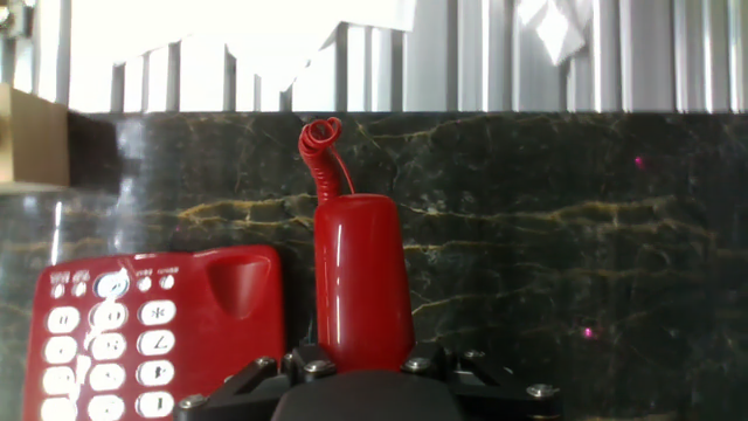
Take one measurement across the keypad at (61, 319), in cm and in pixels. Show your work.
True size ≈ 2.1 cm
Opposite edges: (47, 319), (80, 319)
Size in the image = 80 − 47 = 33 px
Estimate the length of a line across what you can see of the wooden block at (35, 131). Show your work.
True size ≈ 5.8 cm
Opposite edges: (35, 97), (35, 190)
Size in the image = 190 − 97 = 93 px
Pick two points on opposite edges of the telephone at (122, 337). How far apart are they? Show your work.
True size ≈ 15.7 cm
Opposite edges: (29, 344), (283, 327)
Size in the image = √((283 − 29)² + (344 − 327)²) = 255 px
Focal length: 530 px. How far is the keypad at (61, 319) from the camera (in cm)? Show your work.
Depth = focal length × true size ÷ size in the image = 530 × 2.1 ÷ 33 = 33.7 cm
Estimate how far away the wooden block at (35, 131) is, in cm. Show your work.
Depth = focal length × true size ÷ size in the image = 530 × 5.8 ÷ 93 = 33.1 cm
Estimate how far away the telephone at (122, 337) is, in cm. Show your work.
Depth = focal length × true size ÷ size in the image = 530 × 15.7 ÷ 255 = 32.6 cm
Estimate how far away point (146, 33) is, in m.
0.38
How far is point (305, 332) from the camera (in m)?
0.36
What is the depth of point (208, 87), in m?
0.37
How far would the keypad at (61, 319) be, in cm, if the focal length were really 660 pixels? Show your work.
Depth = focal length × true size ÷ size in the image = 660 × 2.1 ÷ 33 = 42.0 cm
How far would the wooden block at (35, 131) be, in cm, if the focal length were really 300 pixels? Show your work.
Depth = focal length × true size ÷ size in the image = 300 × 5.8 ÷ 93 = 18.7 cm
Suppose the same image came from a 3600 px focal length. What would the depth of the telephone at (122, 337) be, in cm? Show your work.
Depth = focal length × true size ÷ size in the image = 3600 × 15.7 ÷ 255 = 221.6 cm
